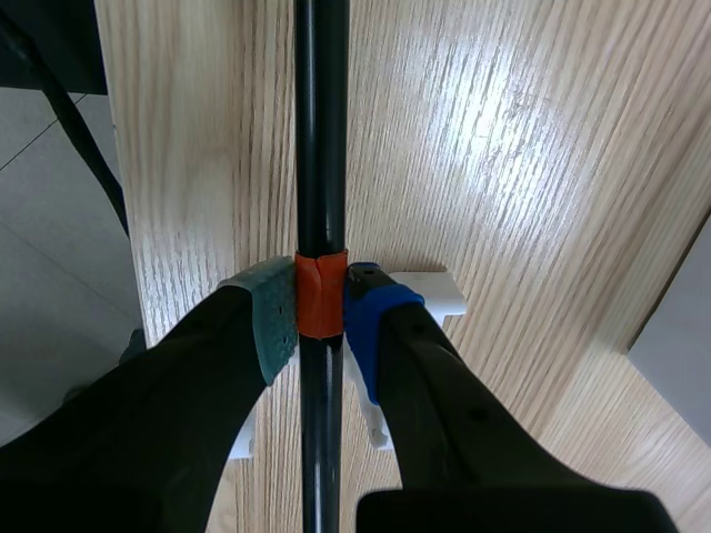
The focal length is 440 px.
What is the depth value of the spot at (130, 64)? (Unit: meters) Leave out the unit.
0.119
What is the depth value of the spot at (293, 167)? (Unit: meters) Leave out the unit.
0.142
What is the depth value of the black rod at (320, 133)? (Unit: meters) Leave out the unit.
0.096
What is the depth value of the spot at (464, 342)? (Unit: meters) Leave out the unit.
0.200
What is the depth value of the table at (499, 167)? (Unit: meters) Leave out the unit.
0.154
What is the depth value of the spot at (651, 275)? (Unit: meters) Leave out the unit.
0.194
